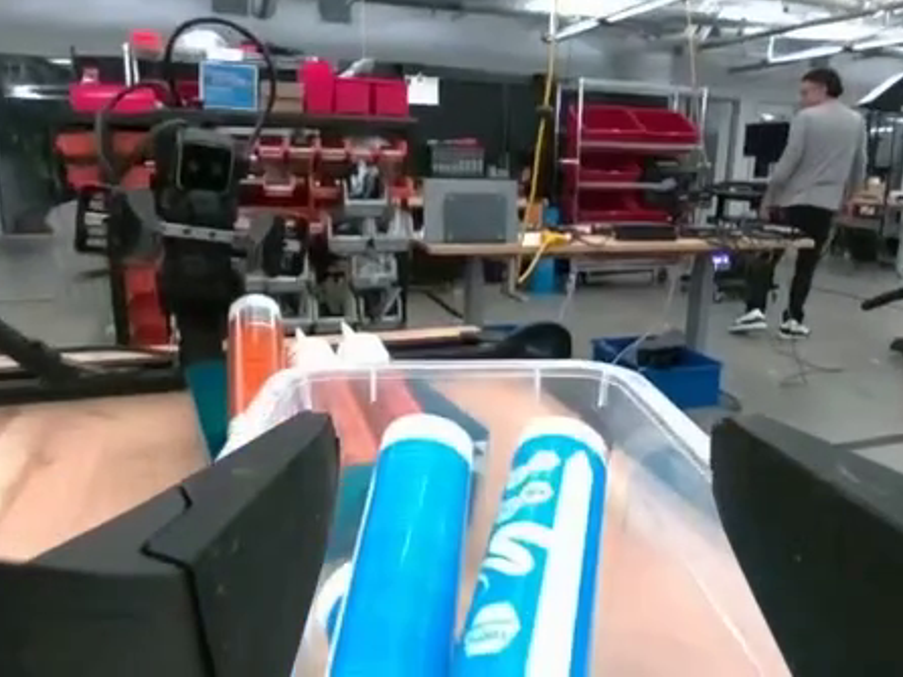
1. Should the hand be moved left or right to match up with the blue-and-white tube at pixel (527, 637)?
right
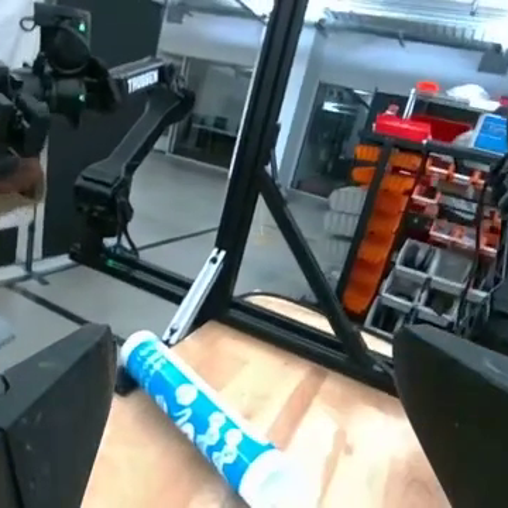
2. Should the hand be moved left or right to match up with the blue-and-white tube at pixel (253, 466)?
right
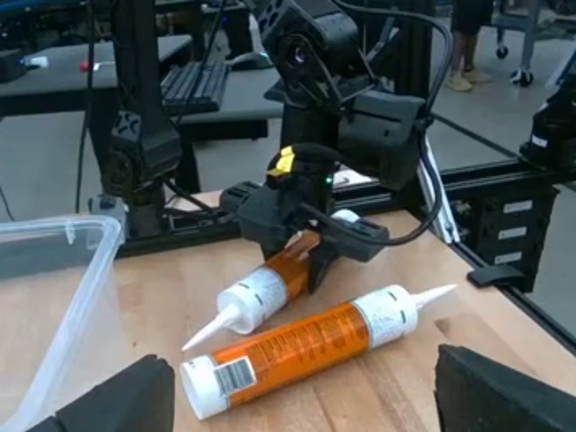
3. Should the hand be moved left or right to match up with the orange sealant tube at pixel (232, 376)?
left
